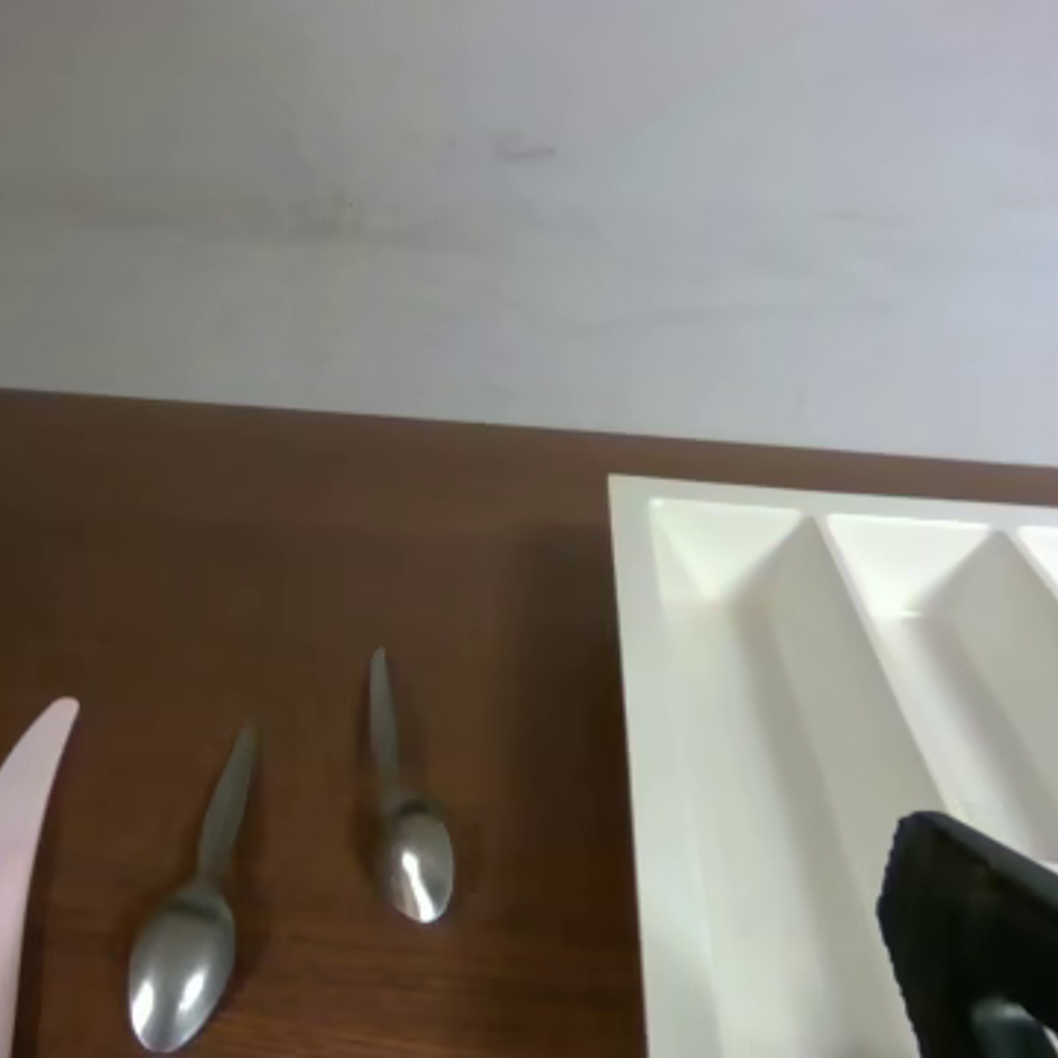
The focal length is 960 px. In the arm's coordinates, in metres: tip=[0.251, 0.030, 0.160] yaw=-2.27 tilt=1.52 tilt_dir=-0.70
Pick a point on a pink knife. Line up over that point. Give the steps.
Pink knife: at (16, 839)
Spot straight below the gripper: below the picture
Gap right in the picture ≈ -0.137 m
Gap up in the picture ≈ 0.158 m
Picture right, in the arm's axes = (cos(yaw), sin(yaw)) = (cos(-2.27), sin(-2.27)) = (-0.644, -0.765)
Picture up, in the arm's axes = (-sin(yaw), cos(yaw)) = (0.765, -0.644)
Move = gap right × picture right + gap up × picture up = -0.137 × (-0.644, -0.765) + 0.158 × (0.765, -0.644) = (0.209, 0.003) m
Target = tip + move = (0.251, 0.030) + (0.209, 0.003) = (0.460, 0.033) m
Distance to move = √(0.209² + 0.003²) = 0.209 m
Lined up before the move (within 0.02 m)? 0.209 ≥ 0.02, so no
